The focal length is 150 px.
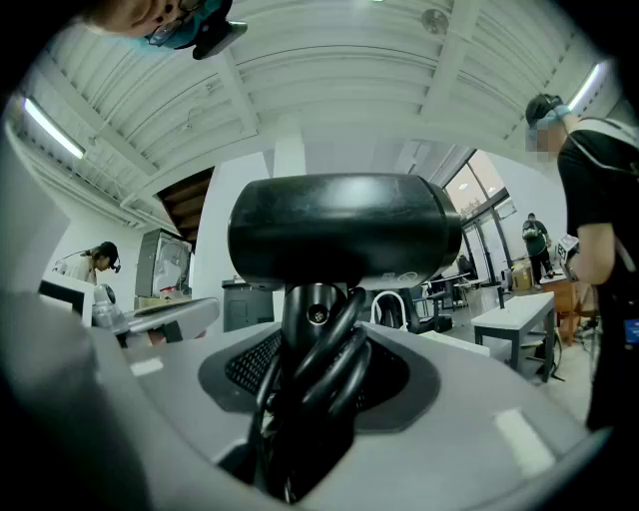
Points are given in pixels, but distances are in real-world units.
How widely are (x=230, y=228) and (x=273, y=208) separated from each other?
0.030 metres

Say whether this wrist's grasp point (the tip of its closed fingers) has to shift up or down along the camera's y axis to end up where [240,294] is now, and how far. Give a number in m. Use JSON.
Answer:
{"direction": "down", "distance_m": 0.298}

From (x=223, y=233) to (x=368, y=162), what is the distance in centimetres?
527.2

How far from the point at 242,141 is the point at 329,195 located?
1822mm

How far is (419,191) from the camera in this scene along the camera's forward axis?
0.280ft

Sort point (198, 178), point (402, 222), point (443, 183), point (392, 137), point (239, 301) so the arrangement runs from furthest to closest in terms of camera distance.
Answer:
point (443, 183), point (198, 178), point (392, 137), point (239, 301), point (402, 222)

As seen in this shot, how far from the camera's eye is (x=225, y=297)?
3.699 ft

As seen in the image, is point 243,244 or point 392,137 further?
point 392,137

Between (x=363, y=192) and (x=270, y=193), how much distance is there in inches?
2.26

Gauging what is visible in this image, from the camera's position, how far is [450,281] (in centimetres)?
320.9

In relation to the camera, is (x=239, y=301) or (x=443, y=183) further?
(x=443, y=183)

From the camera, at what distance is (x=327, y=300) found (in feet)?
0.294

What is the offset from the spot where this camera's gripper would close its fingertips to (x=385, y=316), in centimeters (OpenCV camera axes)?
(60.6, 55.4, 117.0)

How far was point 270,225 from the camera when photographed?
82mm

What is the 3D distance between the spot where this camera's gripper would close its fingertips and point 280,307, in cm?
72.3

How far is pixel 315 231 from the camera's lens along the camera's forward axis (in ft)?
0.268

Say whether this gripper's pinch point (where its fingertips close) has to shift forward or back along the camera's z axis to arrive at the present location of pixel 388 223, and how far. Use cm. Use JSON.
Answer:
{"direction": "back", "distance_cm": 2.6}

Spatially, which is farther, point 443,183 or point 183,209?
point 443,183

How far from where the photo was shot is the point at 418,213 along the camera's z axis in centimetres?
8.0

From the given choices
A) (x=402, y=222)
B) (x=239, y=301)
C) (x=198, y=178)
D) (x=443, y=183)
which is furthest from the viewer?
(x=443, y=183)

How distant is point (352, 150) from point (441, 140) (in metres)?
3.649

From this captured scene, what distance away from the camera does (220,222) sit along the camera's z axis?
4.496 ft

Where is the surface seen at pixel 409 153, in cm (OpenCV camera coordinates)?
(306.2, -340.6, 424.9)

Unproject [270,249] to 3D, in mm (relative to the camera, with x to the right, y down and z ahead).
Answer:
(-29, -1, 84)

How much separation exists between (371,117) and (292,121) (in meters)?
0.806

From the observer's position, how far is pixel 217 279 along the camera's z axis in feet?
3.932

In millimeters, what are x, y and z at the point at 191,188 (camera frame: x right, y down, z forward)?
(-1898, -927, 1709)
